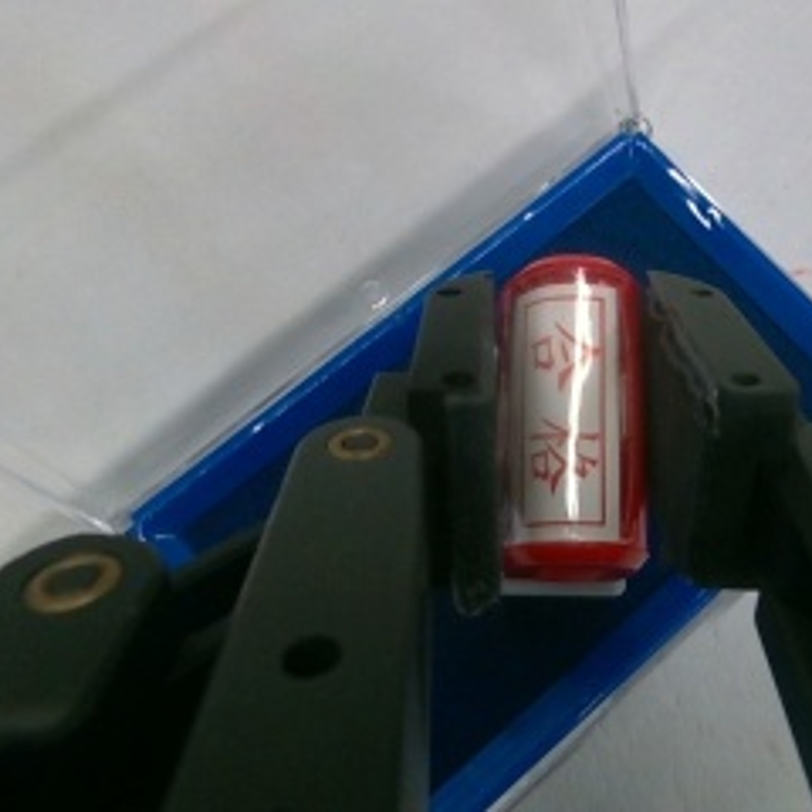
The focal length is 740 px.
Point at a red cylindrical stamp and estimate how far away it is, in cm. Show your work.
Location: (573, 465)
Opposite edges: (573, 255), (573, 580)
Apparent span = 580 - 255 = 325 px
Actual span ≈ 4.7 cm
Distance from the camera = focal length * actual span / apparent span = 740 * 4.7 / 325 = 10.7 cm
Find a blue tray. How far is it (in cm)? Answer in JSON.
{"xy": [536, 661], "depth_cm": 13.3}
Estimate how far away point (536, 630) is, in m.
0.13
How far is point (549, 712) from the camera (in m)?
0.13
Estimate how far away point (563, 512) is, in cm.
9.9
